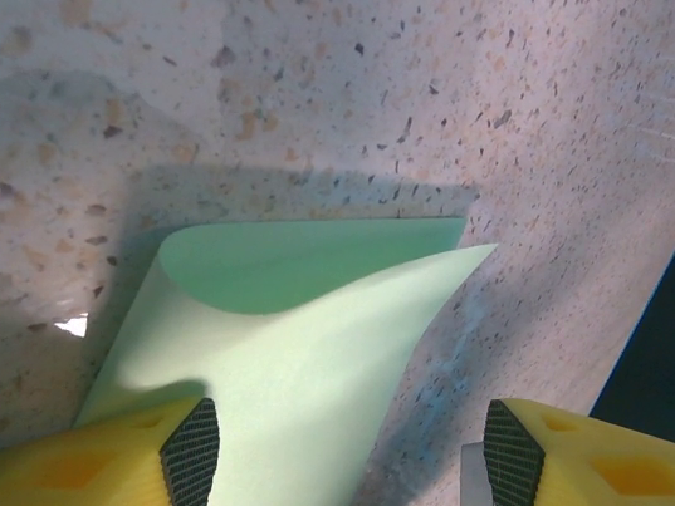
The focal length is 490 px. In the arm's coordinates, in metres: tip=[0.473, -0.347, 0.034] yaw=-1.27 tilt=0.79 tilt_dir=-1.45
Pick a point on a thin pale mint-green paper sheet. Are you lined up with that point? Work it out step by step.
Thin pale mint-green paper sheet: pixel (297, 320)
Going straight down, the gripper lands at: (282, 358)
Error right in the image ≈ 0.005 m
Error up in the image ≈ 0.008 m
Image right, in the arm's axes = (cos(yaw), sin(yaw)) = (cos(-1.27), sin(-1.27)) = (0.296, -0.955)
Image up, in the arm's axes = (-sin(yaw), cos(yaw)) = (0.955, 0.296)
Move = error right × image right + error up × image up = 0.005 × (0.296, -0.955) + 0.008 × (0.955, 0.296) = (0.009, -0.002) m
Target = tip + move = (0.473, -0.347) + (0.009, -0.002) = (0.482, -0.349) m
Length of the move = √(0.009² + (-0.002)²) = 0.009 m
Lined up (within 0.02 m)? 0.009 < 0.02, so yes
